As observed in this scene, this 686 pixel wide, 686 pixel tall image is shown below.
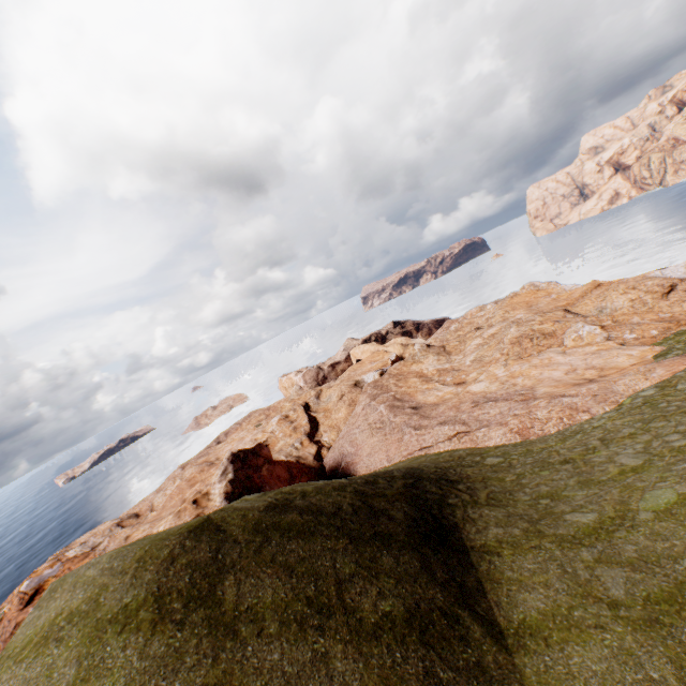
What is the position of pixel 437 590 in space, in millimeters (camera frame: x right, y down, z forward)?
(2638, 6871, 9539)

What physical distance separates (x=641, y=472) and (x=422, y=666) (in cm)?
1180

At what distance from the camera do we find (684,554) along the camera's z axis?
9258 mm

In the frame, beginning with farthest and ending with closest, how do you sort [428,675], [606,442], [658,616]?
[606,442]
[658,616]
[428,675]

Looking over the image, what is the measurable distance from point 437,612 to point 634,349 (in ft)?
94.5

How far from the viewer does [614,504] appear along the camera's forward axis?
12.2 meters

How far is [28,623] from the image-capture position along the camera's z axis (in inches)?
380

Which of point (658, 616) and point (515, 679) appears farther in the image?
point (658, 616)

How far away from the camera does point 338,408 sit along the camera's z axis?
173 feet

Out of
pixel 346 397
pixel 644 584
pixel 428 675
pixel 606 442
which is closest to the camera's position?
pixel 428 675

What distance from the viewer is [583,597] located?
8.94 meters

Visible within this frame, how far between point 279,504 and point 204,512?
11.6m

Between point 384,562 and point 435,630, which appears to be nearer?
point 435,630

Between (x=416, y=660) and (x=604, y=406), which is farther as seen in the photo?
(x=604, y=406)

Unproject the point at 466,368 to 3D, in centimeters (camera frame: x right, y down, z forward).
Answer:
(1532, 312, 4244)

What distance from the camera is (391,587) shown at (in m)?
9.48

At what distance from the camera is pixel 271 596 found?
9016mm

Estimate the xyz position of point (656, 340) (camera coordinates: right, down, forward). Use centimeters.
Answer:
(2636, -23, 2884)

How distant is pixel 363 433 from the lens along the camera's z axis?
39719mm

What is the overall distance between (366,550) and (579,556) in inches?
253

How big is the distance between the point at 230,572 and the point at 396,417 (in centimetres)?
2774

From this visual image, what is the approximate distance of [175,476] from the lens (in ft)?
166

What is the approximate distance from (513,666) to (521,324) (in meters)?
38.5
